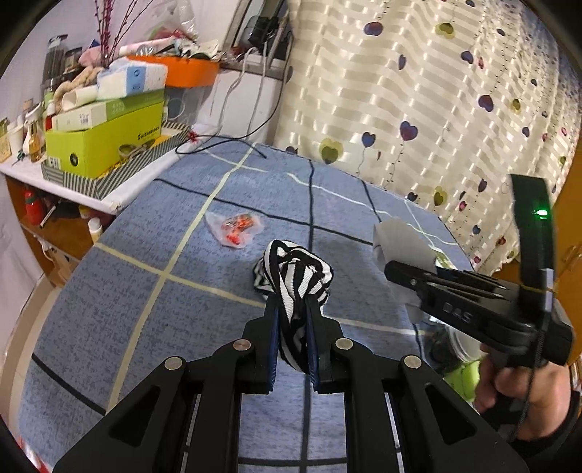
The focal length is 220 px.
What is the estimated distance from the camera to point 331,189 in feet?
1.611

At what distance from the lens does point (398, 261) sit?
0.188 metres

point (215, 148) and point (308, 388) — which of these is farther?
point (215, 148)

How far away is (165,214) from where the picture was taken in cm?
27.1

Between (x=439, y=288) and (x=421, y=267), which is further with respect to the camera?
(x=421, y=267)

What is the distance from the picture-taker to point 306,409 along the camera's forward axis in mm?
159

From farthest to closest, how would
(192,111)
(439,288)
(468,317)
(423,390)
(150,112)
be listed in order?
(192,111), (150,112), (439,288), (468,317), (423,390)

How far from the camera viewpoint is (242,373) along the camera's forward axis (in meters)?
0.068

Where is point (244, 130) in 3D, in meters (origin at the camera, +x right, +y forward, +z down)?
(-0.143, 0.644, -0.365)

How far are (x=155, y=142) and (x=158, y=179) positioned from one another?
0.210 m

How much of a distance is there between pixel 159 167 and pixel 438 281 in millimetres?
459

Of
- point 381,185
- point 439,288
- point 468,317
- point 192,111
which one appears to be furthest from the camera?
point 381,185

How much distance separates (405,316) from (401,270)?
0.485 ft

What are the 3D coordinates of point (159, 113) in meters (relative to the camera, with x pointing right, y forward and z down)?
(-0.312, 0.406, -0.315)

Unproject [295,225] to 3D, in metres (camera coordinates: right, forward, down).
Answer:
(0.009, 0.345, -0.030)

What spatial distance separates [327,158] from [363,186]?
0.130m

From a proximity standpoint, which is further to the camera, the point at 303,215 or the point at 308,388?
the point at 303,215

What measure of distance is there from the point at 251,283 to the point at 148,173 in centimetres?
29.4

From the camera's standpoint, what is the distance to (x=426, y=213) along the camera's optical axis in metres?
0.636

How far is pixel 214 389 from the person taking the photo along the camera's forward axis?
0.181 feet

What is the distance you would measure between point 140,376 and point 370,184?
65.8 centimetres

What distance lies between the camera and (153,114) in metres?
0.380

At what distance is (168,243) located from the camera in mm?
242
